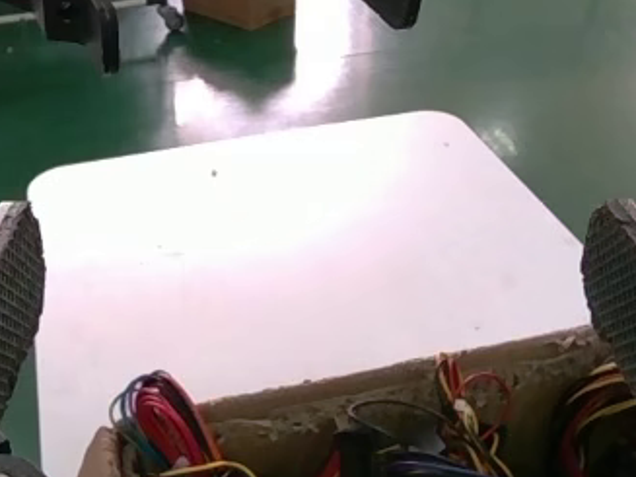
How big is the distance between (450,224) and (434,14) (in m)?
2.056

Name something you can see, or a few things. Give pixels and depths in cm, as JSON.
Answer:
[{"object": "white table", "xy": [281, 232], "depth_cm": 94.3}]

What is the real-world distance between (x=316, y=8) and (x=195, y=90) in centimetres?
70.8

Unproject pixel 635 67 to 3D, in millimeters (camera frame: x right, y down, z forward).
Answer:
(948, -519, 2597)

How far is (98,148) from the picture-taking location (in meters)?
2.128

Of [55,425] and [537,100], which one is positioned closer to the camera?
[55,425]

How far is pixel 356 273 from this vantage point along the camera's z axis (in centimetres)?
89.3

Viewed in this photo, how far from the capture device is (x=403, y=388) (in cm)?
40.3

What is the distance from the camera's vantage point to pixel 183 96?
237.3 centimetres

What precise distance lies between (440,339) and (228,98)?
1.670 meters

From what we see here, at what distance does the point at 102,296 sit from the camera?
0.852m

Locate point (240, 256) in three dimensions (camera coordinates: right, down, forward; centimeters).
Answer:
(-8.5, 1.8, 91.0)

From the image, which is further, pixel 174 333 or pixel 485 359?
pixel 174 333

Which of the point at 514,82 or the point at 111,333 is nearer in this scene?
the point at 111,333

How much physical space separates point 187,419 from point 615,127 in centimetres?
212.4

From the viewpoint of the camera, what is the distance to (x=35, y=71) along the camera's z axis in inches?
96.91

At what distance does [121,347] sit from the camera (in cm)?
79.8

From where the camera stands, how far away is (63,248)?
2.994 ft
